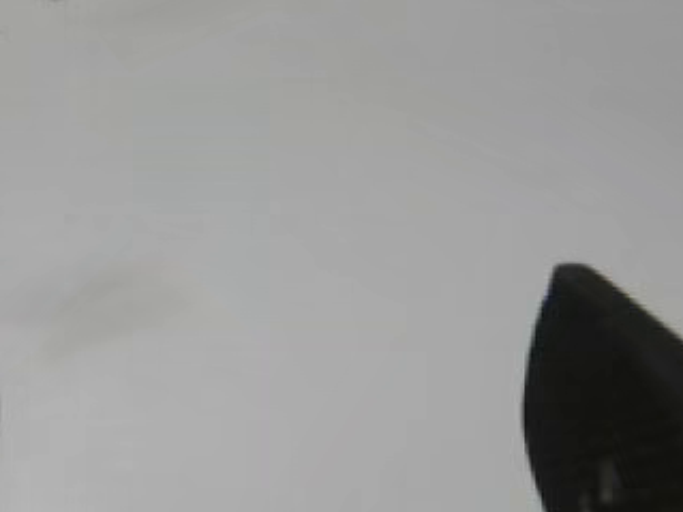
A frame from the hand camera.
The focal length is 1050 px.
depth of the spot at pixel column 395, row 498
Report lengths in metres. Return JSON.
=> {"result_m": 0.341}
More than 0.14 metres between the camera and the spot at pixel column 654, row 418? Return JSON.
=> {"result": false}
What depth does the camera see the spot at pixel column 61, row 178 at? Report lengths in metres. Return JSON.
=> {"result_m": 0.402}
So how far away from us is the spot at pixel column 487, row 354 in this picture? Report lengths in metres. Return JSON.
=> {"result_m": 0.366}
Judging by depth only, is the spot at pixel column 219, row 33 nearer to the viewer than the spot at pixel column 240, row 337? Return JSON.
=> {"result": false}
